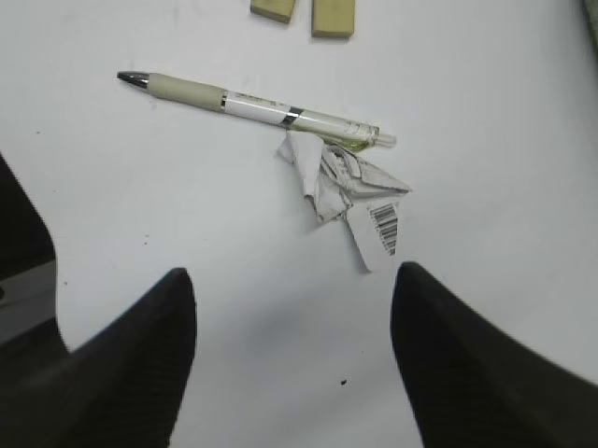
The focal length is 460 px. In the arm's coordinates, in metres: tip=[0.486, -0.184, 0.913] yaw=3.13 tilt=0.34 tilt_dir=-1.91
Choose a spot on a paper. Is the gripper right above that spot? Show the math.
Paper: at (346, 187)
Where the gripper would land: (264, 227)
Error right in the image: about 0.043 m
Error up in the image: about 0.022 m
Image right, in the arm's axes = (cos(yaw), sin(yaw)) = (cos(3.13), sin(3.13)) = (-1.000, 0.012)
Image up, in the arm's axes = (-sin(yaw), cos(yaw)) = (-0.012, -1.000)
Move = error right * image right + error up * image up = 0.043 * (-1.000, 0.012) + 0.022 * (-0.012, -1.000) = (-0.043, -0.021) m
New position = tip + move = (0.486, -0.184) + (-0.043, -0.021) = (0.443, -0.205) m
Distance to move = sqrt((-0.043)^2 + (-0.021)^2) = 0.048 m
Lined up (within 0.02 m)? 0.048 >= 0.02, so no
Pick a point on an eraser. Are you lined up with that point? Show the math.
Eraser: at (333, 21)
Where the gripper would land: (264, 227)
Error right in the image: about 0.035 m
Error up in the image: about 0.107 m
Image right, in the arm's axes = (cos(yaw), sin(yaw)) = (cos(3.13), sin(3.13)) = (-1.000, 0.012)
Image up, in the arm's axes = (-sin(yaw), cos(yaw)) = (-0.012, -1.000)
Move = error right * image right + error up * image up = 0.035 * (-1.000, 0.012) + 0.107 * (-0.012, -1.000) = (-0.036, -0.107) m
New position = tip + move = (0.486, -0.184) + (-0.036, -0.107) = (0.450, -0.291) m
Distance to move = sqrt((-0.036)^2 + (-0.107)^2) = 0.113 m
Lined up (within 0.02 m)? 0.113 >= 0.02, so no
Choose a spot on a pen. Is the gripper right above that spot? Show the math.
Pen: at (356, 135)
Where the gripper would land: (264, 227)
Error right in the image: about 0.050 m
Error up in the image: about 0.050 m
Image right, in the arm's axes = (cos(yaw), sin(yaw)) = (cos(3.13), sin(3.13)) = (-1.000, 0.012)
Image up, in the arm's axes = (-sin(yaw), cos(yaw)) = (-0.012, -1.000)
Move = error right * image right + error up * image up = 0.050 * (-1.000, 0.012) + 0.050 * (-0.012, -1.000) = (-0.051, -0.049) m
New position = tip + move = (0.486, -0.184) + (-0.051, -0.049) = (0.435, -0.233) m
Distance to move = sqrt((-0.051)^2 + (-0.049)^2) = 0.071 m
Lined up (within 0.02 m)? 0.071 >= 0.02, so no
